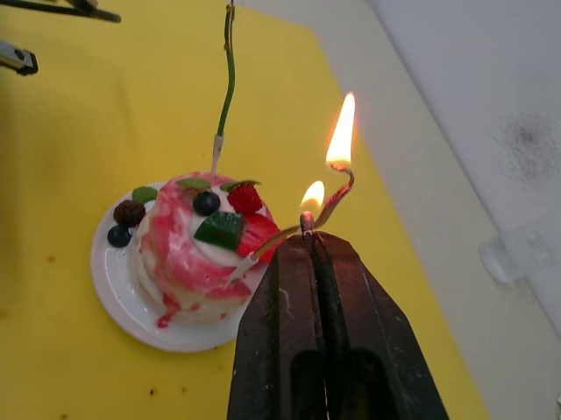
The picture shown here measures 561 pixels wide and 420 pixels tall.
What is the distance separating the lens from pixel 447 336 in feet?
1.210

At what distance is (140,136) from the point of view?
0.915ft

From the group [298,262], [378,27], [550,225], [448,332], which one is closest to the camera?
[298,262]

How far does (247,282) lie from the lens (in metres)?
0.181

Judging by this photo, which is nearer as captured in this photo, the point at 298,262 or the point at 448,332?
the point at 298,262

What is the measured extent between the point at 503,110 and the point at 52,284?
69.0 centimetres

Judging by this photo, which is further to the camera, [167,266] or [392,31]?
[392,31]

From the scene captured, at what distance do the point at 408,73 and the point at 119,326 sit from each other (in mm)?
731

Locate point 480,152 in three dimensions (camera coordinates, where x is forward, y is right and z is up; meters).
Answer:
(0.617, 0.370, 0.104)

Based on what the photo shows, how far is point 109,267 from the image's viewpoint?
0.201 metres

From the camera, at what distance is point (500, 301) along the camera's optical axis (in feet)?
1.559

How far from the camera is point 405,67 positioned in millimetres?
718

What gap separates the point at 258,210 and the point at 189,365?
0.113 meters

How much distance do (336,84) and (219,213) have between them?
0.388 meters

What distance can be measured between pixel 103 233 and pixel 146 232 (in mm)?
46

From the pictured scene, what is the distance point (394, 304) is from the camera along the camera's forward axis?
0.068 m

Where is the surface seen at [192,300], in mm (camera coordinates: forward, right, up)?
(179, -45, -48)

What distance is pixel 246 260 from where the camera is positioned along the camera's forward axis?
0.559 ft

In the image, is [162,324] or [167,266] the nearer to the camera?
[167,266]

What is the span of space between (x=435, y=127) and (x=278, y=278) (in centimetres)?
66.6

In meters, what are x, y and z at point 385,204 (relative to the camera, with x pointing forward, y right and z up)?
(0.418, 0.131, 0.006)

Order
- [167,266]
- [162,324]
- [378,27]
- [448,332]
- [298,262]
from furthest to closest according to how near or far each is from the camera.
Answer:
[378,27] > [448,332] > [162,324] > [167,266] > [298,262]

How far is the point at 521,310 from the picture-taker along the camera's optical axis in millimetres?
496
